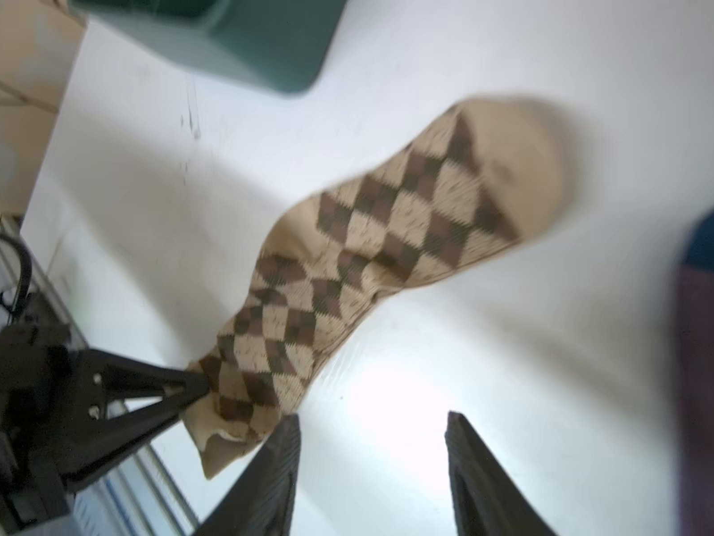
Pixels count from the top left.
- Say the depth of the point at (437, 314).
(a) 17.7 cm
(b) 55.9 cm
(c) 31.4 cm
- (a) 17.7 cm
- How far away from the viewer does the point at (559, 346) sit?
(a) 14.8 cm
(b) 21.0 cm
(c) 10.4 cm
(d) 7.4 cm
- (a) 14.8 cm
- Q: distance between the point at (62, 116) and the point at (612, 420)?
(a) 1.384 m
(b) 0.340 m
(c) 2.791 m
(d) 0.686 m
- (d) 0.686 m
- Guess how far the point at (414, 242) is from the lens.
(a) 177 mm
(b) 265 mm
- (a) 177 mm
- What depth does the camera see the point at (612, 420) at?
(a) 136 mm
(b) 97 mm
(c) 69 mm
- (a) 136 mm
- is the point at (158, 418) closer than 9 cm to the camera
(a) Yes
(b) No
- (b) No
